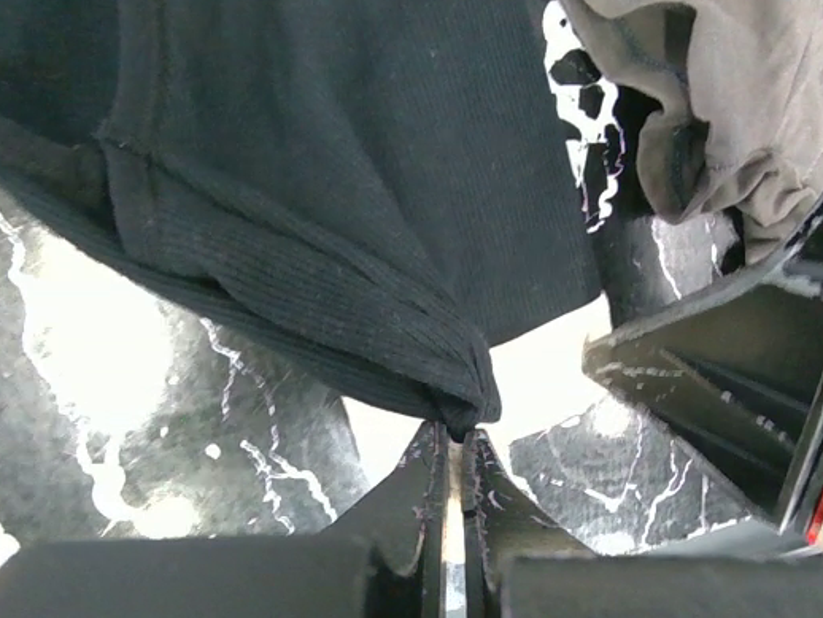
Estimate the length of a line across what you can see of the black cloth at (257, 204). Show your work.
Real span ~ 15.3 cm
Opposite edges: (26, 204), (579, 204)
Span in pixels = 579 - 26 = 553 px
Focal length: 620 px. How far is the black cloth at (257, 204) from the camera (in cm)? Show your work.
Distance from the camera = focal length * real span / span in pixels = 620 * 15.3 / 553 = 17.2 cm
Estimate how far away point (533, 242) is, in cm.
19.0
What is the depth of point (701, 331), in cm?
16.3
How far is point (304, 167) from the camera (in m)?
0.158
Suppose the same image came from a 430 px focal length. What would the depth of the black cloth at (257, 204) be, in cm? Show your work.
Distance from the camera = focal length * real span / span in pixels = 430 * 15.3 / 553 = 11.9 cm
